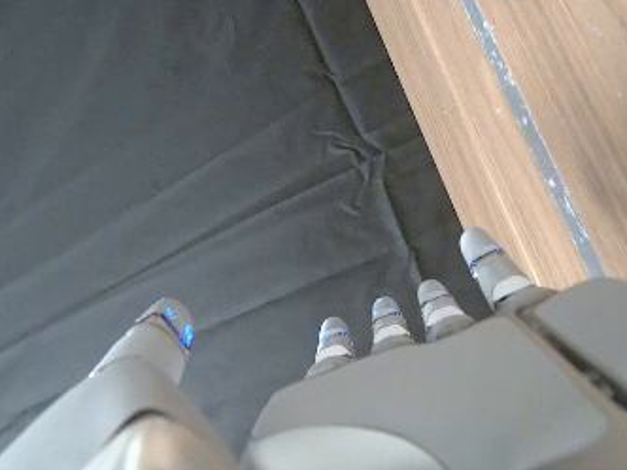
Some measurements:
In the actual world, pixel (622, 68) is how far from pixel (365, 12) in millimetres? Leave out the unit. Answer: 469
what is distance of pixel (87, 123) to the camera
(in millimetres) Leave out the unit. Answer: 638
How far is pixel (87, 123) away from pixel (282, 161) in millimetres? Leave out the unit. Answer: 312
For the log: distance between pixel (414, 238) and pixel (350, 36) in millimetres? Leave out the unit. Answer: 268
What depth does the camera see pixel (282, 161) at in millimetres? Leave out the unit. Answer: 562
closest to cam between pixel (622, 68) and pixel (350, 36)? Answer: pixel (622, 68)
